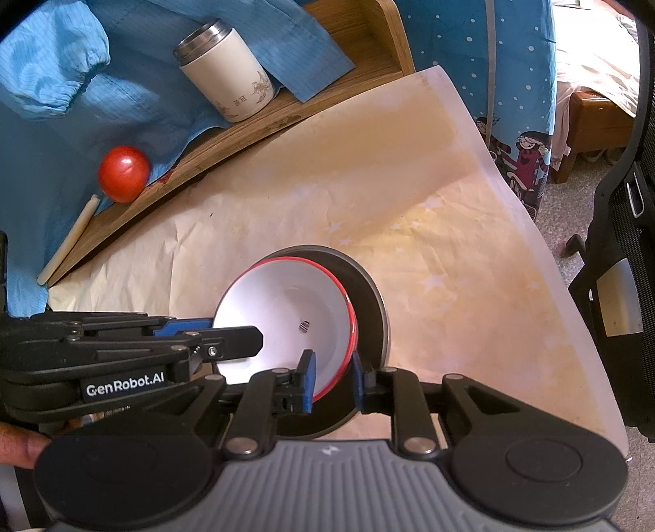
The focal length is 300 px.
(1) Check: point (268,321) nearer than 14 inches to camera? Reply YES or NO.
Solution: YES.
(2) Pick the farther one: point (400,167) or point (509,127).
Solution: Point (509,127).
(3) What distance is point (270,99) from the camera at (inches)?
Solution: 11 inches.
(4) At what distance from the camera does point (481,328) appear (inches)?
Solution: 7 inches.
